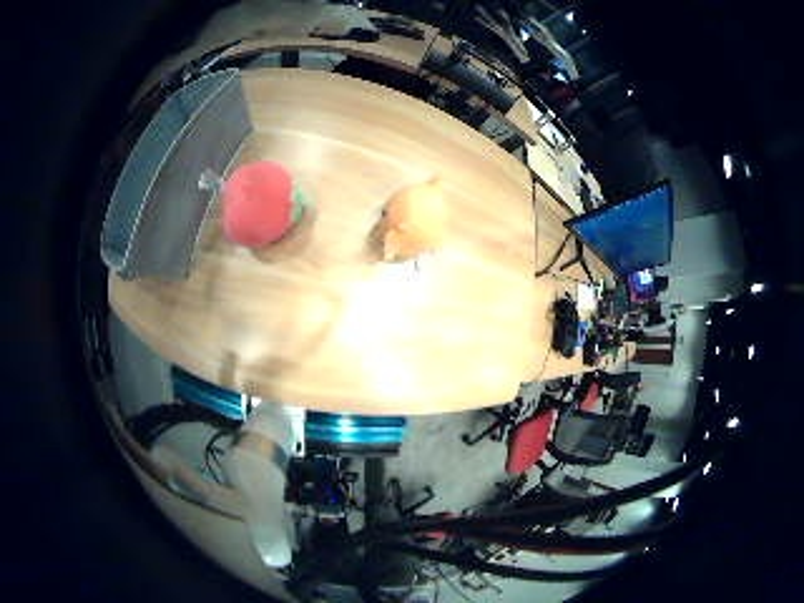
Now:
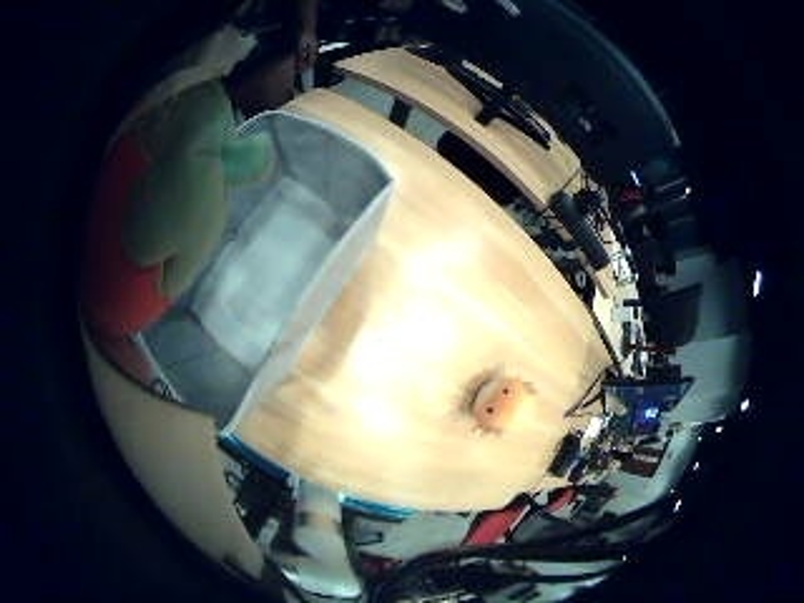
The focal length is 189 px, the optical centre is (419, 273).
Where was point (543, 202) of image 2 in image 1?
[416, 66]
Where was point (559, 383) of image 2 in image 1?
[505, 224]
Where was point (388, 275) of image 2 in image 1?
[264, 146]
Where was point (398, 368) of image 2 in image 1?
hidden
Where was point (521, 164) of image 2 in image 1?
[385, 47]
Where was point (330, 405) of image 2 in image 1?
[229, 274]
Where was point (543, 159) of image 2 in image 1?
[417, 43]
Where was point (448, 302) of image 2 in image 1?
[324, 149]
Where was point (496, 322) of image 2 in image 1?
[386, 158]
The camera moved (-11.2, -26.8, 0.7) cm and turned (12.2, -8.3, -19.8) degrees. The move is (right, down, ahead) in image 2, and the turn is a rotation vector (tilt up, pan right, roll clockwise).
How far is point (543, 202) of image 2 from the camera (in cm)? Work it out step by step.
Same point in image 1: (416, 66)
Lens distortion: too large to triangulate
Estimated depth ≈ 43.9 cm
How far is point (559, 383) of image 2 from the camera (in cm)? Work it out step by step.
Same point in image 1: (505, 224)
Lens distortion: too large to triangulate
Estimated depth ≈ 43.2 cm
